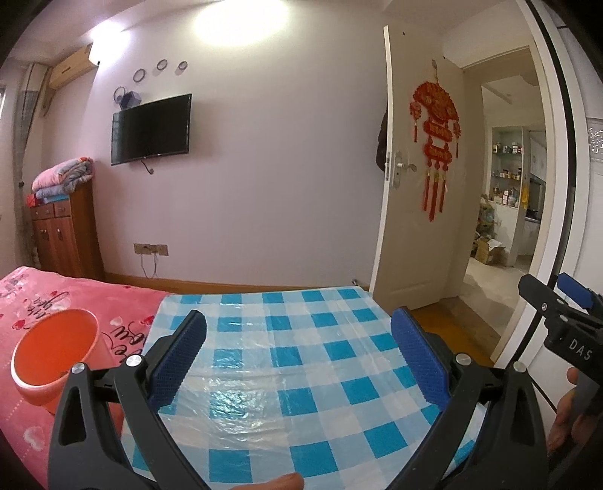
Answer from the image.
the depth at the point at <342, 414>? approximately 28.6 cm
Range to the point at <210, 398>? approximately 29.2 cm
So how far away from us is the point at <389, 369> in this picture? approximately 37.8 cm
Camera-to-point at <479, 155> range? approximately 127.0 cm
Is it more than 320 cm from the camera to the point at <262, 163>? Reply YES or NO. NO
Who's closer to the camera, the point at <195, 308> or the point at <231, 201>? the point at <195, 308>
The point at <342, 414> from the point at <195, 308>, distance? approximately 42.3 cm
